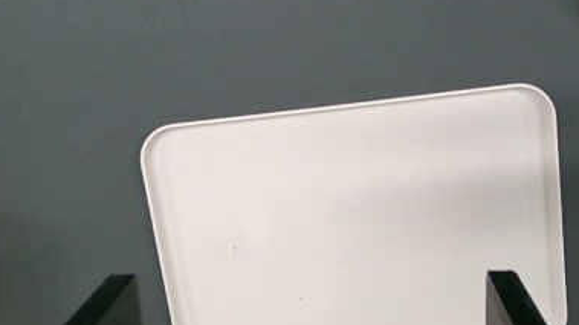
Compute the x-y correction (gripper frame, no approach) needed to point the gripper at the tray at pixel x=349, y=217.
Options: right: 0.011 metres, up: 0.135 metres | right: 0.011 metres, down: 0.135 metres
right: 0.011 metres, down: 0.135 metres
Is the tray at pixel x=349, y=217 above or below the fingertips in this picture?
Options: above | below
above
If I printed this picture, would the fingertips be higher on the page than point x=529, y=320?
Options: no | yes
yes
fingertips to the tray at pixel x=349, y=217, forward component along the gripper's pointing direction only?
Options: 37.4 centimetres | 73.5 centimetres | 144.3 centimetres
37.4 centimetres
